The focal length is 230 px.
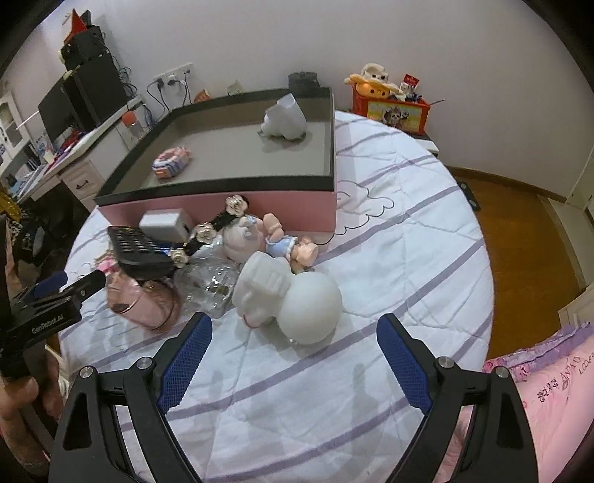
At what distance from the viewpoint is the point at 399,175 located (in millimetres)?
230

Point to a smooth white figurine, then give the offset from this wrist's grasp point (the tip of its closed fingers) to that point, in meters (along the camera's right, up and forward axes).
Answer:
[293, 294], offset (0.000, 0.014, 0.004)

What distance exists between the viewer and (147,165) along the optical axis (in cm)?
28.5

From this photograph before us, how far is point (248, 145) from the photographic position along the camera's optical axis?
29.1 cm

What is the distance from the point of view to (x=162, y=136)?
305mm

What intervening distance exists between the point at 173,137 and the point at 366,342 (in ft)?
1.386

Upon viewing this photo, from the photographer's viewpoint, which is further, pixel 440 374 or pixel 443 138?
pixel 443 138

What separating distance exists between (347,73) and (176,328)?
3.919 feet

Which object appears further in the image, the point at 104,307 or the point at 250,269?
the point at 104,307

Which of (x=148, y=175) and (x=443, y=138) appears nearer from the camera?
(x=148, y=175)

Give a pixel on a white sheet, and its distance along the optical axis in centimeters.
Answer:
(390, 230), 19.2 centimeters

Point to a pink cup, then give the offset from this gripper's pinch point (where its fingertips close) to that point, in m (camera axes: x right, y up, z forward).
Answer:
[145,301], offset (-0.109, 0.002, 0.011)

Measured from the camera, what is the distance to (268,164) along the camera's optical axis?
260 millimetres

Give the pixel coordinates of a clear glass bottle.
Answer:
[208,282]

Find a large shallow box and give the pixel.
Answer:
(284, 209)

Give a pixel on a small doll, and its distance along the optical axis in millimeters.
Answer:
[275, 242], 168 millimeters

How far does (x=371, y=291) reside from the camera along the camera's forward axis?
165mm

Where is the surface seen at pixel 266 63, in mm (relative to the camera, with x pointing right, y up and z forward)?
(-127, 907, 798)

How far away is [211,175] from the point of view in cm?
26.3

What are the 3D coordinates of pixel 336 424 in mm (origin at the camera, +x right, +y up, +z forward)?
(28, -110, 117)

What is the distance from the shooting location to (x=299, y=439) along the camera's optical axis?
0.113m

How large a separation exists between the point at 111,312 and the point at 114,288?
0.069m

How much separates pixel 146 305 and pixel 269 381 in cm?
10.4
